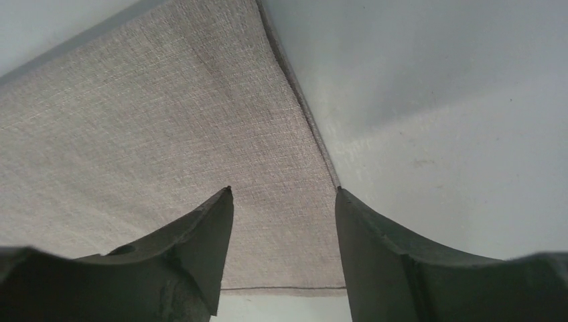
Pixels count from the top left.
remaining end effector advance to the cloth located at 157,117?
54 millimetres
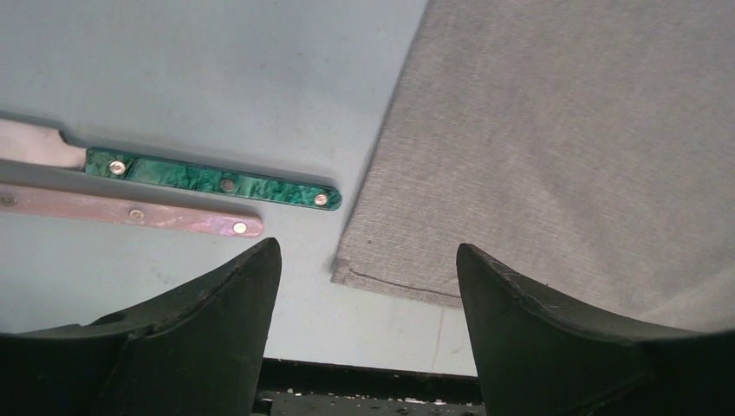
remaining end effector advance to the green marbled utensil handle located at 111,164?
38 millimetres
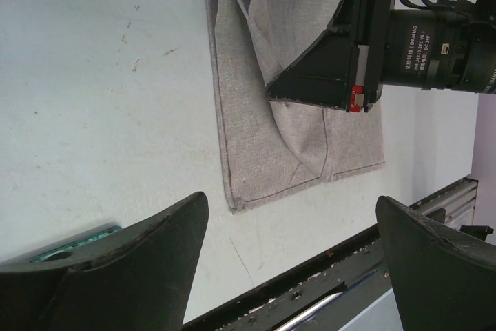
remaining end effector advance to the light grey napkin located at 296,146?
161 millimetres
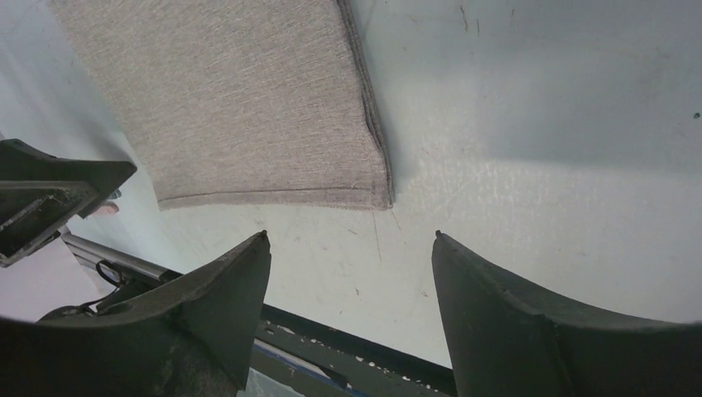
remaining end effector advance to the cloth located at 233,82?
118 millimetres
